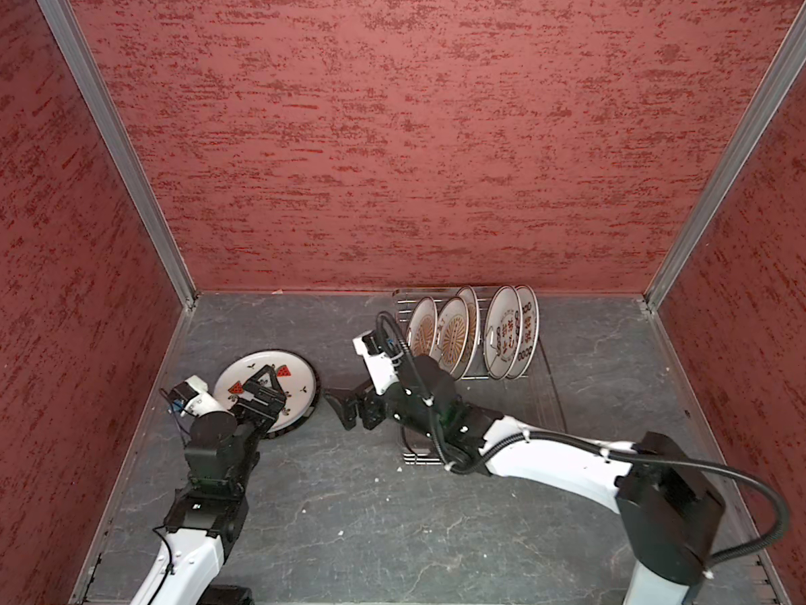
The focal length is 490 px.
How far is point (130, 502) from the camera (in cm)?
90.1
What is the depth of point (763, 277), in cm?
92.2
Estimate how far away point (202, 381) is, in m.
0.729
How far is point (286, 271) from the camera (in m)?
1.235
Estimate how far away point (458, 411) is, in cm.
67.1
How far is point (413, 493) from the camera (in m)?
0.914
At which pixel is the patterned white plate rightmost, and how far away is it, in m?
(530, 316), 1.012 m
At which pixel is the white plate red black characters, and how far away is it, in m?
(504, 333), 1.058 m
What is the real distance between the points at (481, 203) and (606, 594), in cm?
78.4
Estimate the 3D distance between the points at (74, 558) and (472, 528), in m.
0.698
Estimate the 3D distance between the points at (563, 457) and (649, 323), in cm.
84.7
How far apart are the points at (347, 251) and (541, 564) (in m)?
0.781
